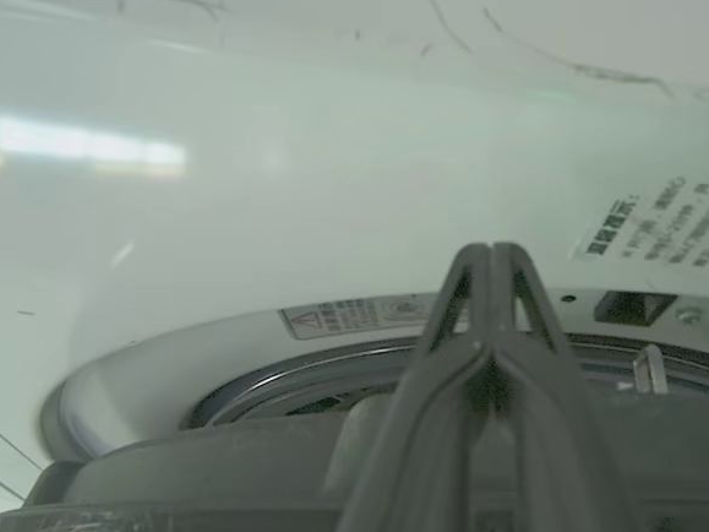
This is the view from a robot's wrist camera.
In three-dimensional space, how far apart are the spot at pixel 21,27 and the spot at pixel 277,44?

Just about 4.5 cm.

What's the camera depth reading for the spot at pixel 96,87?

I'd say 12.7 cm.

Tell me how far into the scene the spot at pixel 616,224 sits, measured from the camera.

I'd say 14.2 cm.

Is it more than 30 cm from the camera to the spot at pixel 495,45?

No

